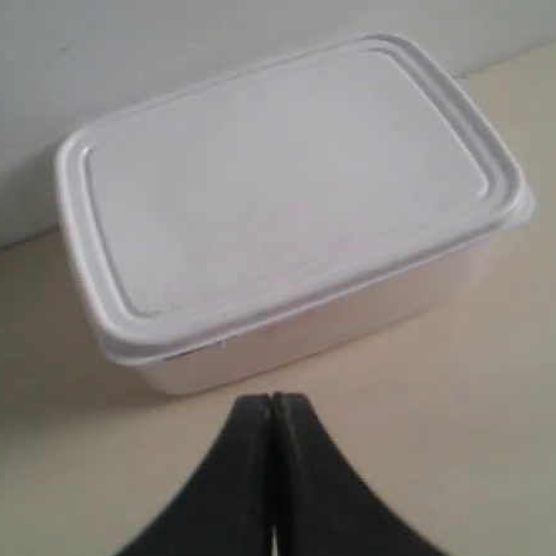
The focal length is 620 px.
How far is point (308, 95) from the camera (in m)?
0.28
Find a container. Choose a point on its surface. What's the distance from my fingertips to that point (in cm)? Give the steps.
Where the fingertips would meet: at (273, 440), depth ≈ 12.0 cm
Container: at (293, 189), depth ≈ 25.6 cm
Ahead = object depth − fingertip depth = 25.6 − 12.0 = 13.6 cm
Right of the fingertips ≈ 1.0 cm
Down from the fingertips ≈ -6.7 cm
Straight-line distance = √(ahead² + right² + down²) = √(13.6² + 1.0² + (-6.7)²) = 15.2 cm
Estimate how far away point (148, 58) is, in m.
0.26
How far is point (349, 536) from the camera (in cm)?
7.1
